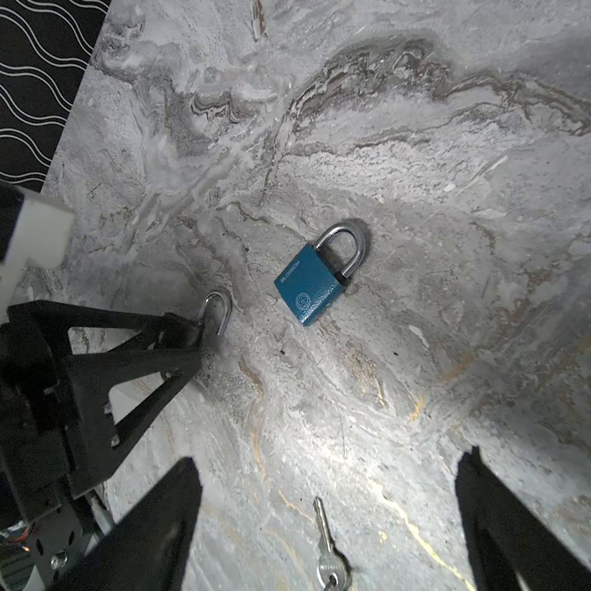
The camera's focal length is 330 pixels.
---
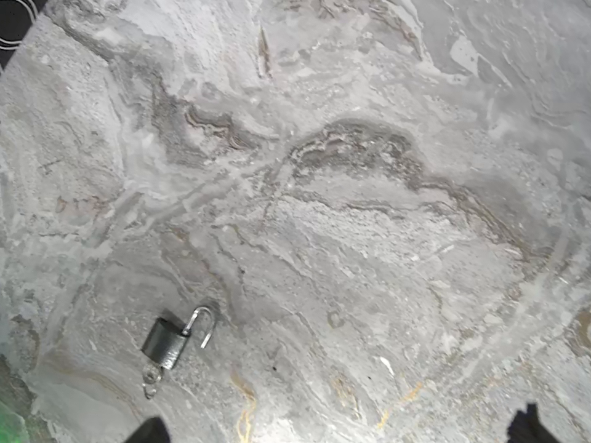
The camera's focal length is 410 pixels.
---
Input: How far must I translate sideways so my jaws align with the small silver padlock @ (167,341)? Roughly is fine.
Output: 140 millimeters left.
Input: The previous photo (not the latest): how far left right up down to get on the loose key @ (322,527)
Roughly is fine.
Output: 1 millimeter left and 111 millimeters down, roughly.
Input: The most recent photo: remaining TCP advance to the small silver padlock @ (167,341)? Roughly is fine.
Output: It's 199 millimeters.
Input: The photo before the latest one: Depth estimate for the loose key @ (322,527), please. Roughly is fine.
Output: Somewhere near 188 millimeters.
